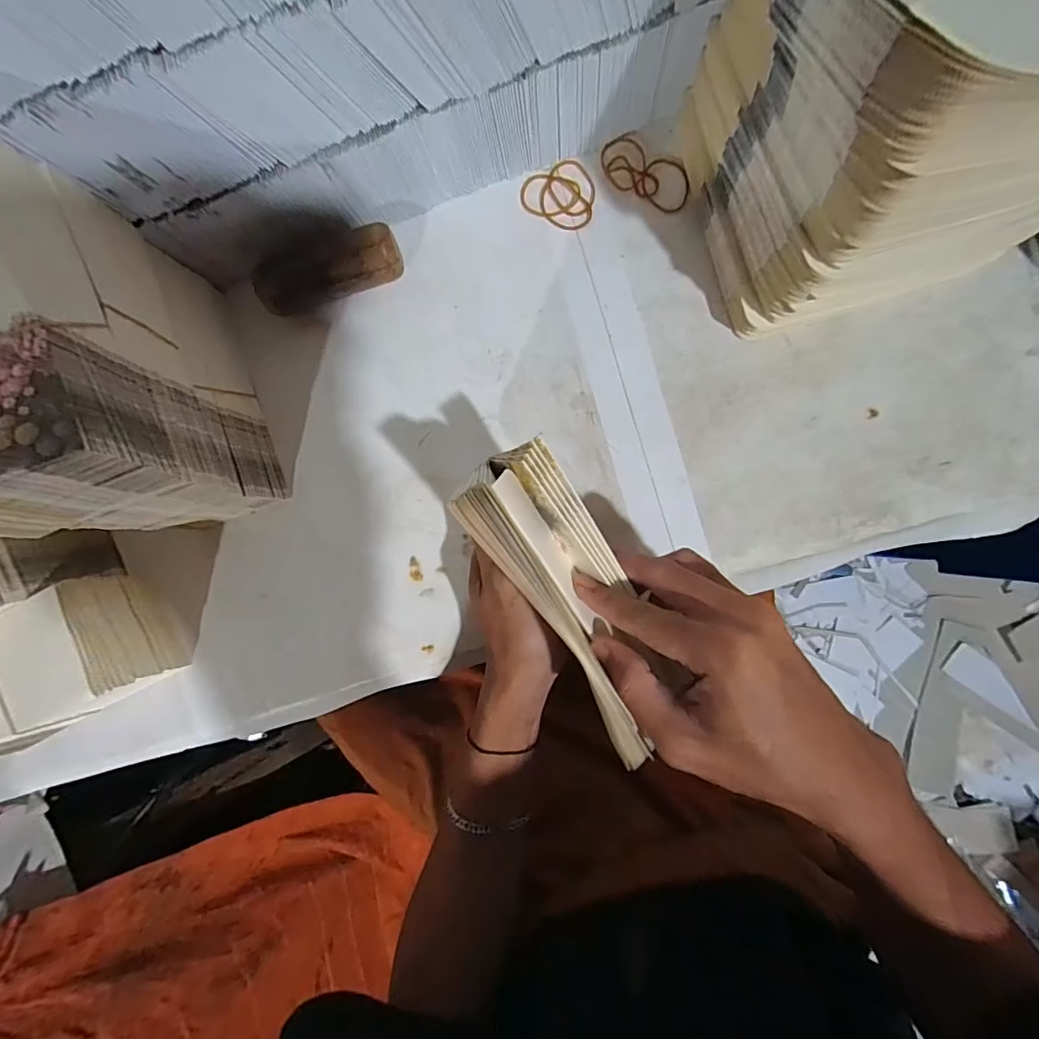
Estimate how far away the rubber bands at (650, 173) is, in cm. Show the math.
Edges: (602, 148), (689, 197)
Real size ≈ 7.1 cm
Size in pixels = √((689 − 602)² + (197 − 148)²) = 100 px
Focal length ≈ 490 px
Distance from the camera = focal length × real size ÷ size in pixels = 490 × 7.1 ÷ 100 = 34.8 cm
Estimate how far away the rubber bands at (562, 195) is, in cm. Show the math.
Edges: (519, 195), (595, 195)
Real size ≈ 5.5 cm
Size in pixels = 595 − 519 = 76 px
Distance from the camera = focal length × real size ÷ size in pixels = 490 × 5.5 ÷ 76 = 35.5 cm
